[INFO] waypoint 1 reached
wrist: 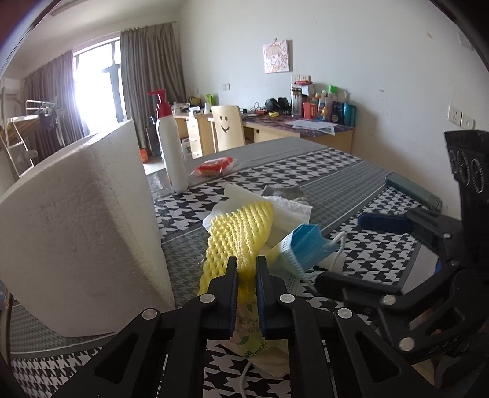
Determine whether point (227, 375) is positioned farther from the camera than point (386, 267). No
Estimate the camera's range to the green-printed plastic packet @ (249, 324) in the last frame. 11.4 cm
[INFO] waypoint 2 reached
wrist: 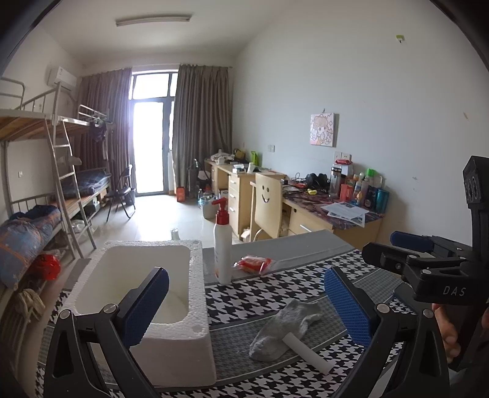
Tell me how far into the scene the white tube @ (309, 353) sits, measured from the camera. 23.9 cm
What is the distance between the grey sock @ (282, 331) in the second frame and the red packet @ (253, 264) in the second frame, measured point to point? 20.7 cm
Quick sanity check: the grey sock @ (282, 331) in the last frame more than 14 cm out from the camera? Yes
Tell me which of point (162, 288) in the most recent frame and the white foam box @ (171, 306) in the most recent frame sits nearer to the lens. Point (162, 288) in the most recent frame
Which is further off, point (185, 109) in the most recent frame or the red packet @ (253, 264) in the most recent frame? Point (185, 109) in the most recent frame
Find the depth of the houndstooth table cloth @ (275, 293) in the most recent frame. 39.9 cm
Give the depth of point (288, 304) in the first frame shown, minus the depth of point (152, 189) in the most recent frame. -352.0 cm
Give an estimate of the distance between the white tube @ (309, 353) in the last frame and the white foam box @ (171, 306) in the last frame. 25.0 cm
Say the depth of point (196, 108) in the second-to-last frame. 168.9 cm
